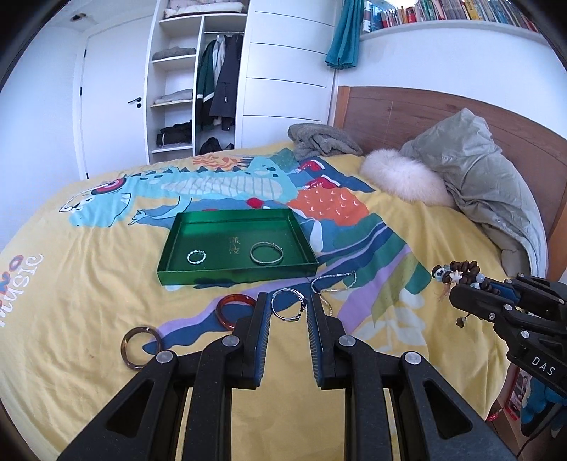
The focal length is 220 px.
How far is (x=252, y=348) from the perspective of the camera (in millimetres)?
78

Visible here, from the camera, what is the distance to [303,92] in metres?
1.39

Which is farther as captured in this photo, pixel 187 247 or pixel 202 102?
pixel 202 102

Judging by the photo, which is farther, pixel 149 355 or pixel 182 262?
pixel 182 262

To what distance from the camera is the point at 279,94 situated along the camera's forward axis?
53.49 inches

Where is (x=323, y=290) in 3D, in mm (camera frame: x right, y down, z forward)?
(62, 88, 383)

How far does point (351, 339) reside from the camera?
0.256 feet

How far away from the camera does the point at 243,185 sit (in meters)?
0.74

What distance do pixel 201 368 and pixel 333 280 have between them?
14.48 inches

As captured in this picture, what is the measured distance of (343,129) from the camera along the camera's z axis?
4.333 feet

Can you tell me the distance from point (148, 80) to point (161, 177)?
1.04 m

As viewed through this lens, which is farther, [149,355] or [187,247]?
[187,247]

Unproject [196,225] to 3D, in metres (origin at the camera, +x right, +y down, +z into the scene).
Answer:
(-0.232, -0.041, 0.518)

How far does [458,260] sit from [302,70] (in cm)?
165.5

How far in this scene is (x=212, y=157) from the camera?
1.07 m

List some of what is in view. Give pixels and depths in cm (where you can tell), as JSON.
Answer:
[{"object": "green tray", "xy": [234, 273], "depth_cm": 37.2}, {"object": "bed", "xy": [106, 291], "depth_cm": 30.8}, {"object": "thin silver ring bangle", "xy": [288, 307]}]

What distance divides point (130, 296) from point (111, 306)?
0.04 metres

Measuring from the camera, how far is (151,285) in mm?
344
